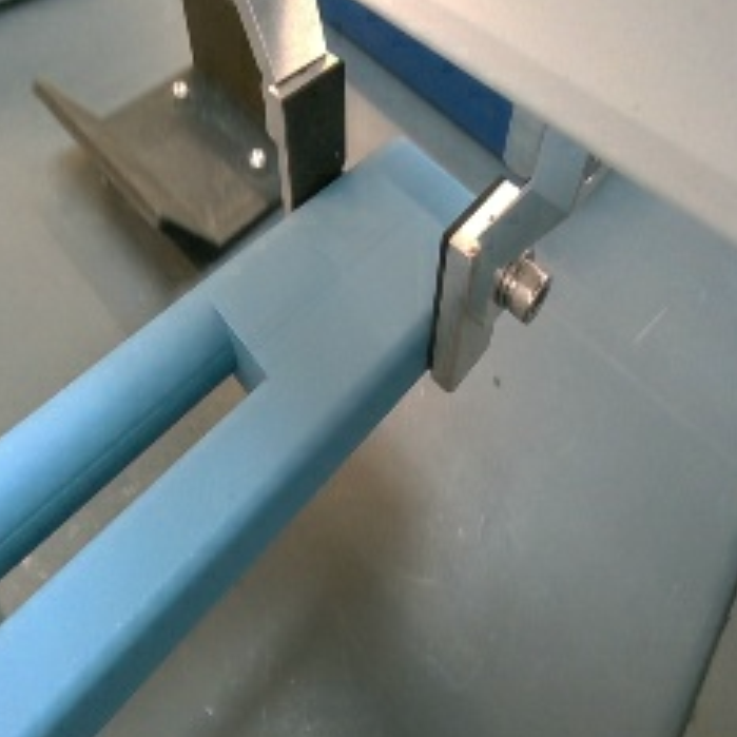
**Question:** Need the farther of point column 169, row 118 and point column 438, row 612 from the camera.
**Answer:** point column 169, row 118

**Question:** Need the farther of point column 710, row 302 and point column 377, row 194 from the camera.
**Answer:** point column 710, row 302

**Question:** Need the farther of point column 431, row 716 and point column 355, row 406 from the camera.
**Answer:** point column 431, row 716

